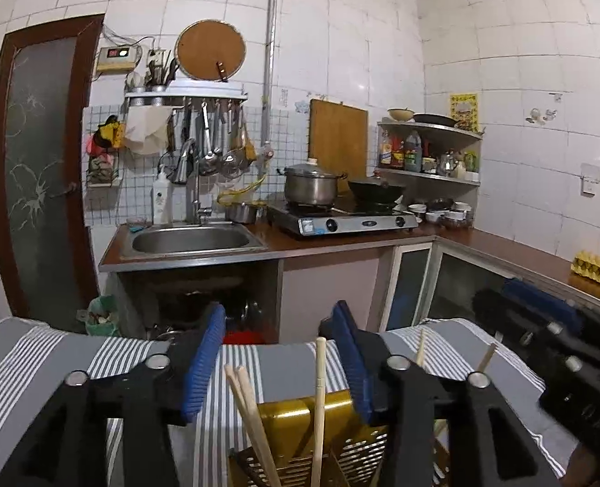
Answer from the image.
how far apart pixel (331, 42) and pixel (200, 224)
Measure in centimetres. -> 134.3
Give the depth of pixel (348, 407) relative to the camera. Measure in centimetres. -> 16.4
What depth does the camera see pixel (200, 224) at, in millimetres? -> 1234
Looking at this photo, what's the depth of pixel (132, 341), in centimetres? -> 39.9
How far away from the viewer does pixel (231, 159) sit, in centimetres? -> 128.0
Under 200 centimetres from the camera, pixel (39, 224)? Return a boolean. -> True
